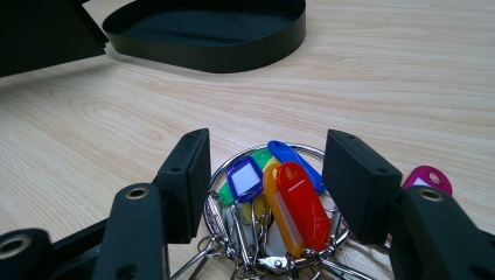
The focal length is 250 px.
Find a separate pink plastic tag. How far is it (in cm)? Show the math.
Location: (426, 176)
Edge pixels: (409, 176), (449, 182)
Size in the image = sqrt((449 - 409)^2 + (182 - 176)^2) = 40 px
Physical size: about 2.2 cm
Depth = focal length * physical size / size in the image = 250 * 2.2 / 40 = 13.8 cm
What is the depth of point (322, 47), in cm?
26.4
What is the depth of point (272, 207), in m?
0.12
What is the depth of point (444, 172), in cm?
14.6
